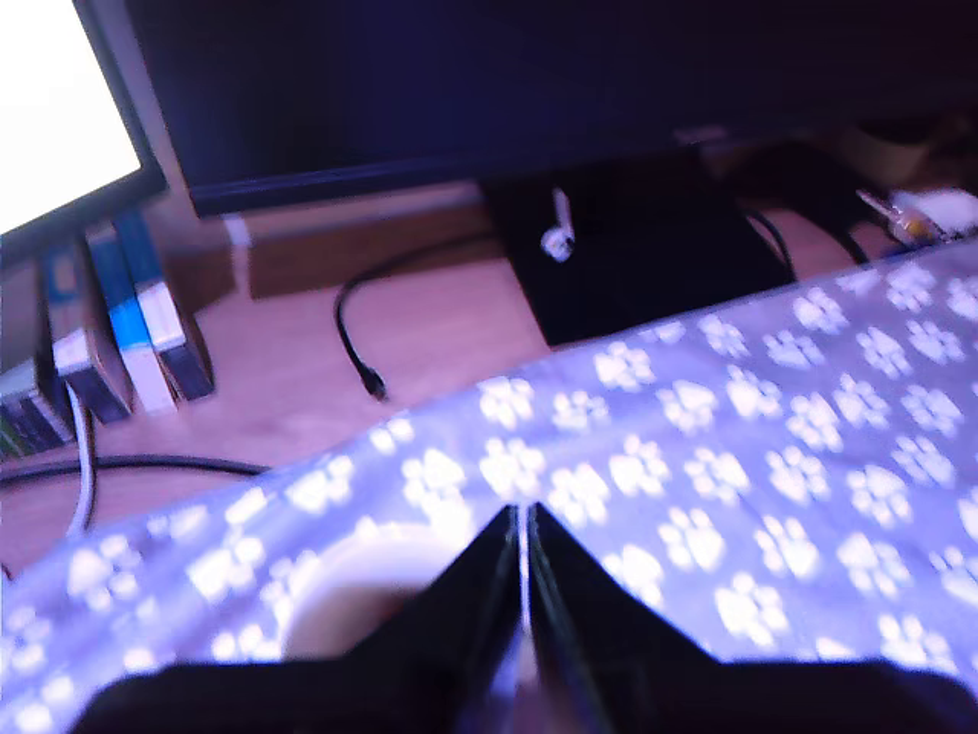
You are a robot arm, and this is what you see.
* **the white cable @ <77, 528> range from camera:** 339 mm
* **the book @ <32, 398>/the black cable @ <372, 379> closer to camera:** The book
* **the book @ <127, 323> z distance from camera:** 366 mm
